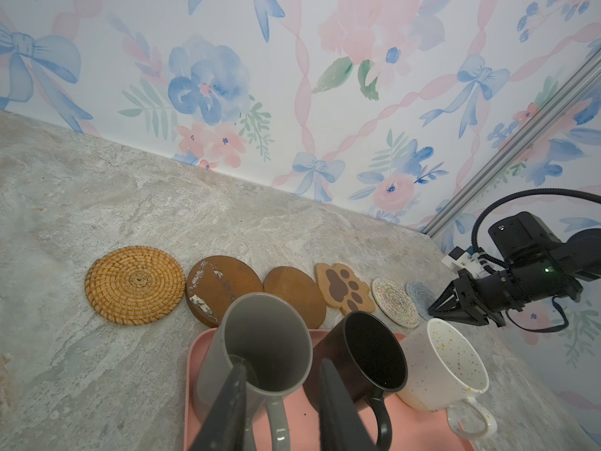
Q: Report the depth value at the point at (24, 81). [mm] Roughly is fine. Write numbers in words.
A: Three hundred eighty-three millimetres.
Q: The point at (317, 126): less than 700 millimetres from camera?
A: Yep.
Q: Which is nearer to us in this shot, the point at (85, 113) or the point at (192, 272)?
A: The point at (192, 272).
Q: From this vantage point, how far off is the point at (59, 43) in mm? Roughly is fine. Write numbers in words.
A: Three hundred seventy-one millimetres.
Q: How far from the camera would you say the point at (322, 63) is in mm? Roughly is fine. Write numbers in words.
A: Five hundred seven millimetres.
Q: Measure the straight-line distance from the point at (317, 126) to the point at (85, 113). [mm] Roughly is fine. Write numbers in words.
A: Four hundred fifty-eight millimetres.
